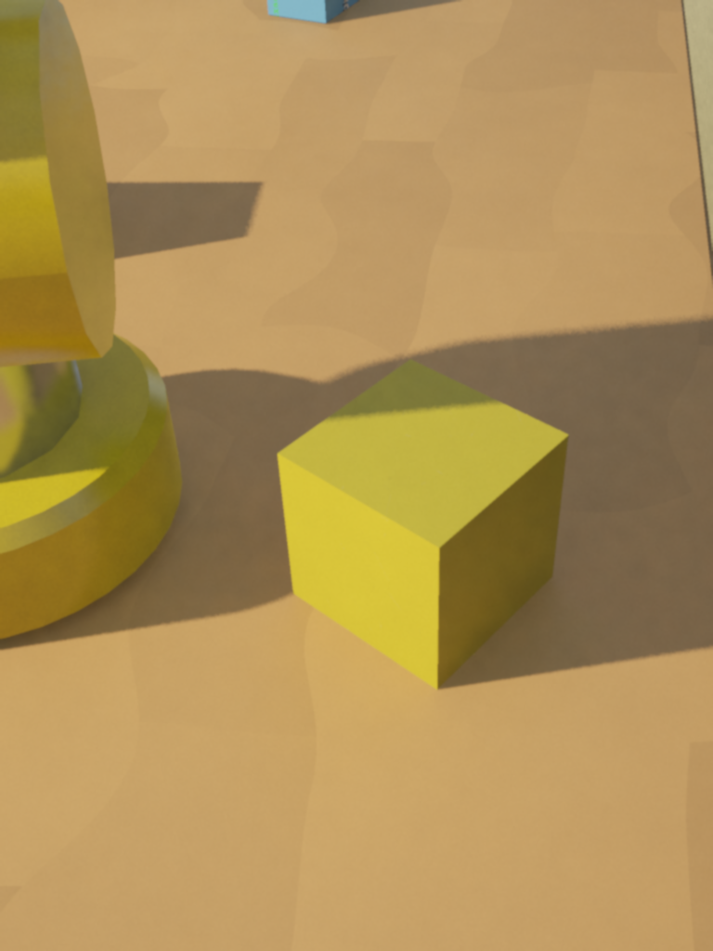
Question: What's the as-the-crow-flies distance from the spot at pixel (4,373) to the spot at pixel (53,815) (inches)?
Answer: My estimate is 3.9 in.

Question: Report the depth value at the block near (422,516). I need it in inches.
Answer: 9.2 in from the camera.

Question: How far away from the viewer does the spot at pixel (53,815) sit (inches)?
Answer: 9.3 in or so.

